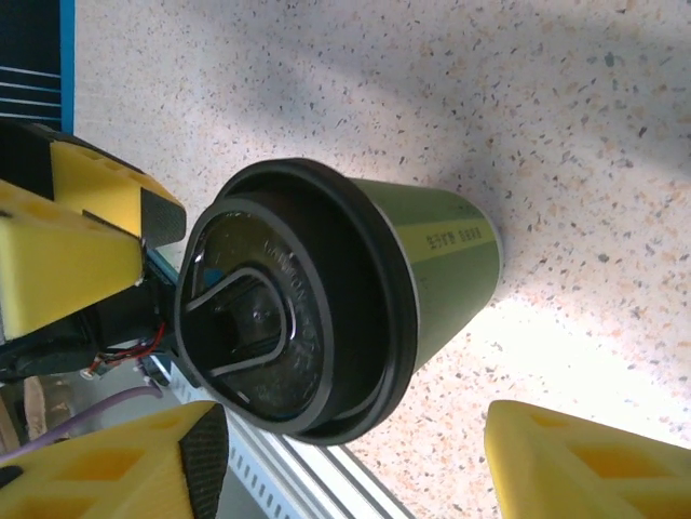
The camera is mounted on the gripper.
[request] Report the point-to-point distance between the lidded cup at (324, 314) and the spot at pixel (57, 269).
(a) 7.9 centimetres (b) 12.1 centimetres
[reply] a
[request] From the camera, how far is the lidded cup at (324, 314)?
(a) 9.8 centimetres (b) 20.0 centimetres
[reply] a
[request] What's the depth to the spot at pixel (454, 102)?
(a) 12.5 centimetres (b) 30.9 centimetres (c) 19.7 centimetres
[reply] c
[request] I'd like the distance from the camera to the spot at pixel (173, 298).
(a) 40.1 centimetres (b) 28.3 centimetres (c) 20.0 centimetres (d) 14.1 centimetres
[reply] a
